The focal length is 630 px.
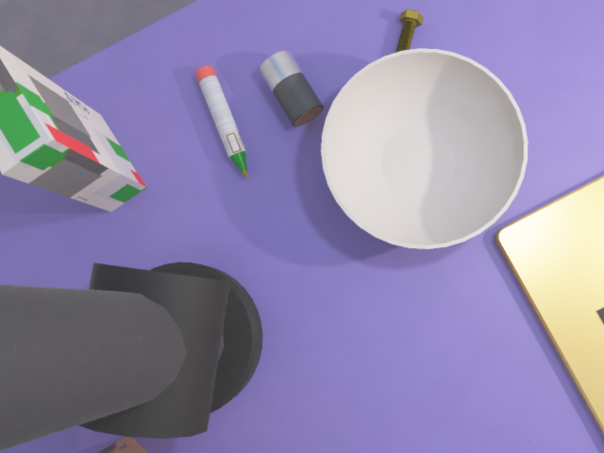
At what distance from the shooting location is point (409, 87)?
0.562 meters

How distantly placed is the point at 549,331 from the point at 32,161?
0.428 m

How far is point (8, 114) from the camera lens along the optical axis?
0.431 meters

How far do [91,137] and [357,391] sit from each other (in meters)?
0.313

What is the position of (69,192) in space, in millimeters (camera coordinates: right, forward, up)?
(-185, 511, 27)

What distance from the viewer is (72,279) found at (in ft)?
1.969

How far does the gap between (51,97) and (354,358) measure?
0.329 metres

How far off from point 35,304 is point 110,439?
0.325m

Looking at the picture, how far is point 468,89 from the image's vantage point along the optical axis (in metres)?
0.546

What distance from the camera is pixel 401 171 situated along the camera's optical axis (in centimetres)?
57.4

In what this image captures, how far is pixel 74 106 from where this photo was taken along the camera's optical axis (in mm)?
539

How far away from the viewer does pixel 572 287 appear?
537mm

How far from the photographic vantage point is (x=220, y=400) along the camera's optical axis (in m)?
0.537

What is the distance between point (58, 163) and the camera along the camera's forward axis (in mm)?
460

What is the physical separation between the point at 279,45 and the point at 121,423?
1.199 ft

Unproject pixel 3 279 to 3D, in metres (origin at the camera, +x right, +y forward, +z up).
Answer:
(-0.281, 0.608, -0.050)

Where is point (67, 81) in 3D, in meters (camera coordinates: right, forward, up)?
(-0.228, 0.624, 0.141)
